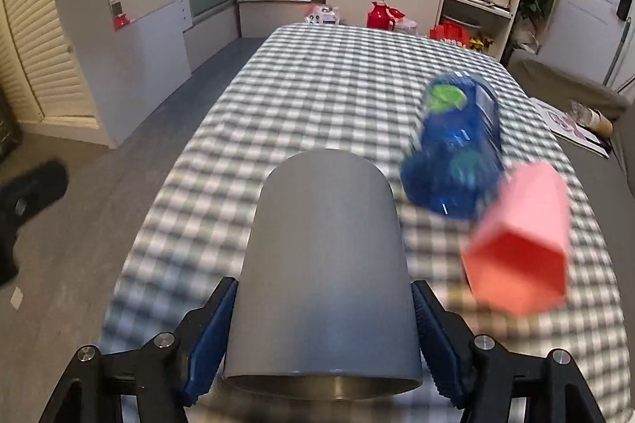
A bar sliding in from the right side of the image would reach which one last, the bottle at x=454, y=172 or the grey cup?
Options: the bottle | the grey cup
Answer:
the grey cup
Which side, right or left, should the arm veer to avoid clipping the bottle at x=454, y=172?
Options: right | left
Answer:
left
